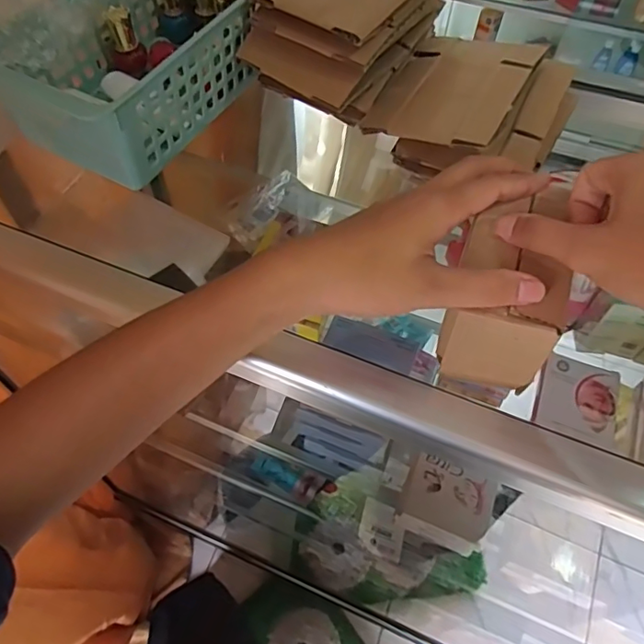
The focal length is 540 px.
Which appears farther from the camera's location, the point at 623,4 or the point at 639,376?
the point at 623,4

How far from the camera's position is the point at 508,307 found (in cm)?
26.7

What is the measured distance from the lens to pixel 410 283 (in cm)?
26.5

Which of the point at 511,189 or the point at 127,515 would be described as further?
the point at 127,515

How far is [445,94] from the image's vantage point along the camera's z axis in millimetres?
412

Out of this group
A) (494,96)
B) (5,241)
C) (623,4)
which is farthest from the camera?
(623,4)

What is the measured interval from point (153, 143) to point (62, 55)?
127 mm

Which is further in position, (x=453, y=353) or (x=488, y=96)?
(x=488, y=96)

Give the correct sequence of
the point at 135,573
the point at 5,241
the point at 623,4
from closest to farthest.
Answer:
the point at 5,241 → the point at 135,573 → the point at 623,4

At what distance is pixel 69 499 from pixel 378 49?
1.166 ft

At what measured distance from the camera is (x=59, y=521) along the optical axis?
2.845 ft

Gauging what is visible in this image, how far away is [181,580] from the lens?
1181 mm

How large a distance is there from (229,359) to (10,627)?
596 mm

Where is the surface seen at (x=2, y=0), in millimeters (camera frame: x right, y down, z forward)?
(-229, -230, 365)

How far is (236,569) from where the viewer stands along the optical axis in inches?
46.99

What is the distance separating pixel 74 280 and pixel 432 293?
613 mm

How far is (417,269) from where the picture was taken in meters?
0.263

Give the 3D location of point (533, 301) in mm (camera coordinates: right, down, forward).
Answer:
(101, -11, 265)

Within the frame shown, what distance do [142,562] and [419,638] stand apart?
0.579 m

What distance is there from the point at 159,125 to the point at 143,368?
0.212 m

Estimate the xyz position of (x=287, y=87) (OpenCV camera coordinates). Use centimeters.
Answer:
(-2.7, -18.3, 41.2)

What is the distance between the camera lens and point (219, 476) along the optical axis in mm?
1143

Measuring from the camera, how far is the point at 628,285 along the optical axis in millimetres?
226
